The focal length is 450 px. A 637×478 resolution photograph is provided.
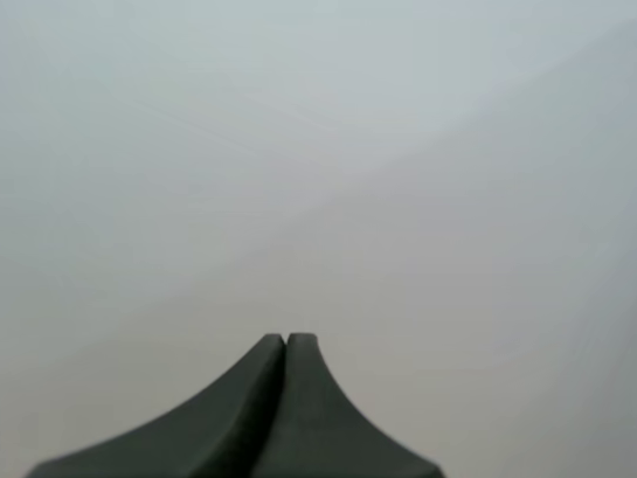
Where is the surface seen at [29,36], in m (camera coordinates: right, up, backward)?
(-0.257, 0.180, -0.408)

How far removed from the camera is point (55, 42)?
0.408 m

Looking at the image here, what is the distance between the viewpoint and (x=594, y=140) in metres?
0.405

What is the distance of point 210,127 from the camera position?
0.409m

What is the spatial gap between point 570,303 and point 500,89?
0.209 meters

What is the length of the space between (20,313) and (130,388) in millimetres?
118

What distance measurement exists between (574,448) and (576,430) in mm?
17

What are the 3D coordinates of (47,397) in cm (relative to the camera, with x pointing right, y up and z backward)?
(-24.4, -14.3, -42.0)

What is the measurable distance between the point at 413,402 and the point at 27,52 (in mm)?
469

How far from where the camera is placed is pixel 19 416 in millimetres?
421

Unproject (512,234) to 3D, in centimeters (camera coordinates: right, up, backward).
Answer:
(17.9, 0.4, -40.9)

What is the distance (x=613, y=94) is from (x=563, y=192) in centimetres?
10.4

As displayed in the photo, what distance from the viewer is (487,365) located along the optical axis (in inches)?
16.19

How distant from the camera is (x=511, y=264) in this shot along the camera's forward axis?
40.9 centimetres

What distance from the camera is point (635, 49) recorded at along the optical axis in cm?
40.2

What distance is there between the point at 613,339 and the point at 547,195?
14.9 cm

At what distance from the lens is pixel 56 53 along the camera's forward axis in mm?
409

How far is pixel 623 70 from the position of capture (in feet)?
1.321
